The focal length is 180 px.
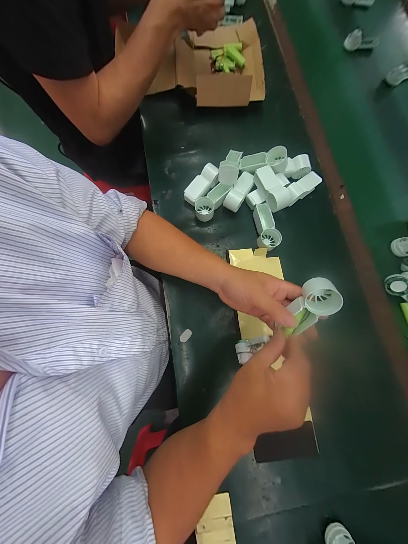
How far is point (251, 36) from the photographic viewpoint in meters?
0.485

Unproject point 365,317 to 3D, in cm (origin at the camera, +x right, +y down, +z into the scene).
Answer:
(35.9, 10.2, 41.0)

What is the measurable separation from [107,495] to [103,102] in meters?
0.604

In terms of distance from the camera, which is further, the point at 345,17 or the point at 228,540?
the point at 345,17

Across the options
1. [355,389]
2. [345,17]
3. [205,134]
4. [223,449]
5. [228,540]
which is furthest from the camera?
[345,17]

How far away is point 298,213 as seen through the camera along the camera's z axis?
0.404m

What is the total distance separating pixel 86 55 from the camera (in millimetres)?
300

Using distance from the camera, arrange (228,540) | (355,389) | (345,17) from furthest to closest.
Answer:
(345,17) > (355,389) > (228,540)

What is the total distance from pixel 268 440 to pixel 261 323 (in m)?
0.204

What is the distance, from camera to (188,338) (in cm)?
35.3

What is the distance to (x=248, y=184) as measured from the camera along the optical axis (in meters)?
0.392

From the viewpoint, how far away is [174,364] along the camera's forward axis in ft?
1.095

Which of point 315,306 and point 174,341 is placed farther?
point 174,341

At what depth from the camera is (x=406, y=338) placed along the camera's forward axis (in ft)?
1.196

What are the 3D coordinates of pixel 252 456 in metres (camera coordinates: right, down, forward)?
(0.083, 0.315, 0.315)

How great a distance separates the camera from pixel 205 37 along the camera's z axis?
0.500 m

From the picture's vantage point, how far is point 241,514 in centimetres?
29.8

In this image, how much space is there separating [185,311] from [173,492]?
0.236m

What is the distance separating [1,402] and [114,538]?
212 mm

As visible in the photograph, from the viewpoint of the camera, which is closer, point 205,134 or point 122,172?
point 205,134

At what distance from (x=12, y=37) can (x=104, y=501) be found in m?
0.611

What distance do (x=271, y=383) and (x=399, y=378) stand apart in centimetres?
35.4

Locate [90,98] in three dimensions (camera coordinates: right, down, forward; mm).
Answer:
(-201, -307, 326)
